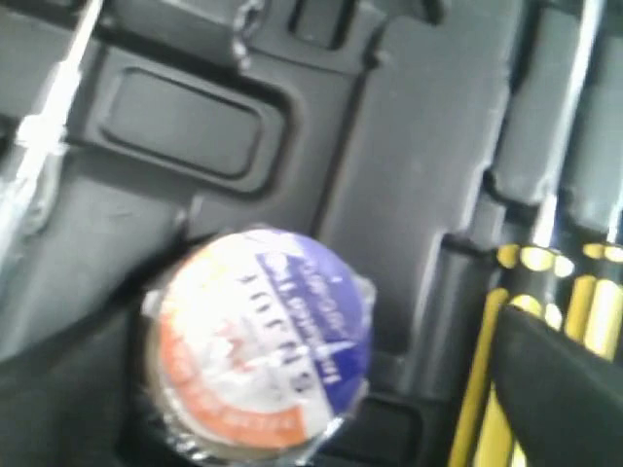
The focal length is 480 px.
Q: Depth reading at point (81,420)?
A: 90 millimetres.
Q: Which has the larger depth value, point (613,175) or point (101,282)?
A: Point (613,175).
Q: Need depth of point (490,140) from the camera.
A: 142 millimetres.
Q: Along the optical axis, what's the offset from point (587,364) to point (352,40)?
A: 52 millimetres.
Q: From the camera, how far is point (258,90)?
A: 135 millimetres.
